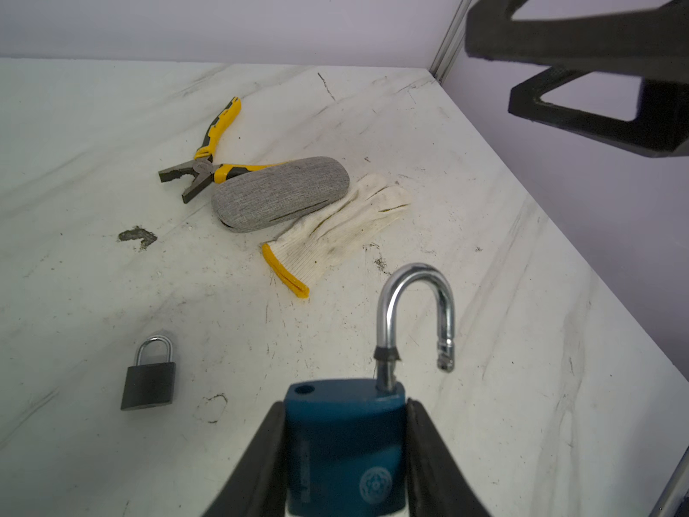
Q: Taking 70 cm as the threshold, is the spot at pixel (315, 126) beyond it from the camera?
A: no
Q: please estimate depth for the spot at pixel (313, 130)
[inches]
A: 17.0
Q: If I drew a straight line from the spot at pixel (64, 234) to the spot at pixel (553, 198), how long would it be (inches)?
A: 27.3
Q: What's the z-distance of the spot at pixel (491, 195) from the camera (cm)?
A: 47.8
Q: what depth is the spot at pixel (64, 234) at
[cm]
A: 26.9
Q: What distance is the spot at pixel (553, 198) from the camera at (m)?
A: 0.525
